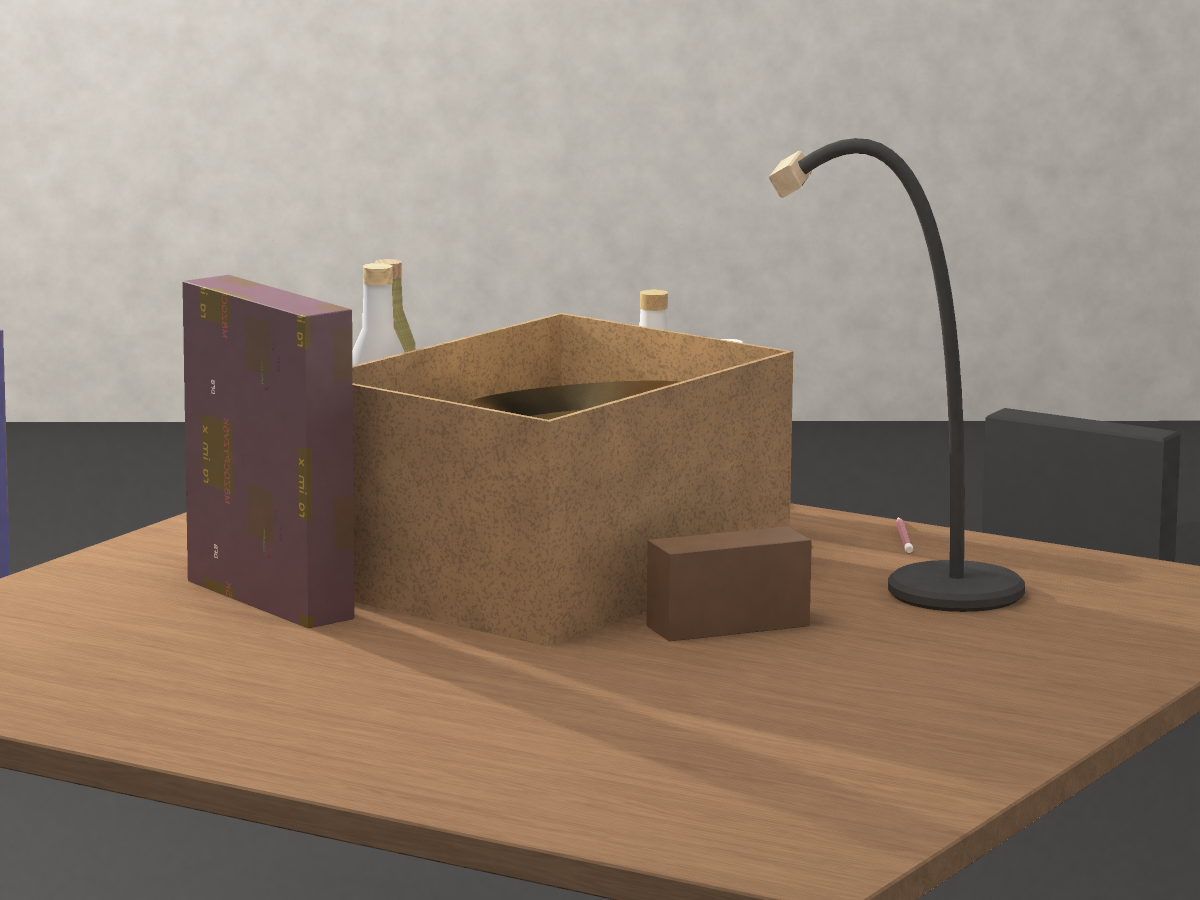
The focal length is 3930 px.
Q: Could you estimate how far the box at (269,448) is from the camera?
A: 379cm.
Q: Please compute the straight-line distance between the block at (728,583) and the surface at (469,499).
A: 26cm.
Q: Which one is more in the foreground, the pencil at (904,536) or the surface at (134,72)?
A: The pencil at (904,536).
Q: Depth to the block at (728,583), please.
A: 376cm.
